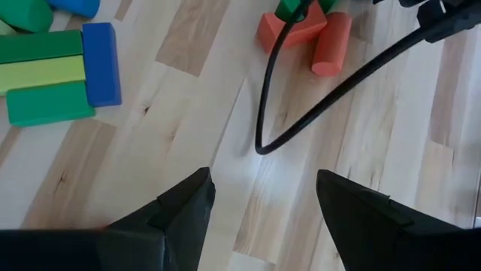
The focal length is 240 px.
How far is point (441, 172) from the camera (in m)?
0.274
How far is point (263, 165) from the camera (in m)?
0.242
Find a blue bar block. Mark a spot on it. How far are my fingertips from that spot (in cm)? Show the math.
Where the fingertips would meet: pixel (267, 179), depth ~ 10.9 cm
Blue bar block: pixel (104, 95), depth ~ 21.3 cm
Ahead = object depth - fingertip depth = 21.3 - 10.9 = 10.4 cm
Right of the fingertips ~ -13.4 cm
Down from the fingertips ~ -5.6 cm
Total distance = sqrt(ahead**2 + right**2 + down**2) = sqrt(10.4**2 + (-13.4)**2 + (-5.6)**2) = 17.9 cm
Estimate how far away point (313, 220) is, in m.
0.242
